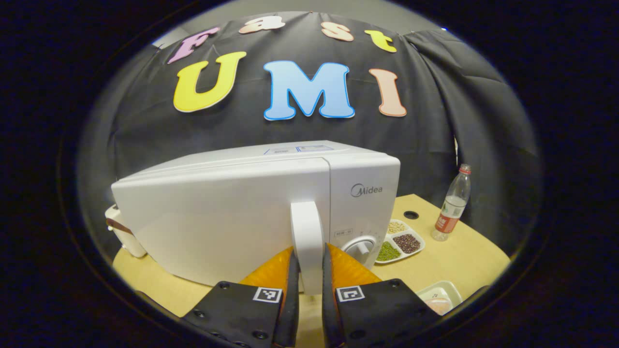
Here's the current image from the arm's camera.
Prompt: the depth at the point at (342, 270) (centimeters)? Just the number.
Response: 8.8

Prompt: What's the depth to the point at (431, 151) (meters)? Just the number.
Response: 0.603

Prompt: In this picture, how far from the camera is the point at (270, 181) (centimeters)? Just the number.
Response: 12.4

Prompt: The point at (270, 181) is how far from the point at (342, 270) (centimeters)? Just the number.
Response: 9.6

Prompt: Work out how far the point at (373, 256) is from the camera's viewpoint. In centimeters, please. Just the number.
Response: 17.4

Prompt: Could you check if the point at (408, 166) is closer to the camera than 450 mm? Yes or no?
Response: no

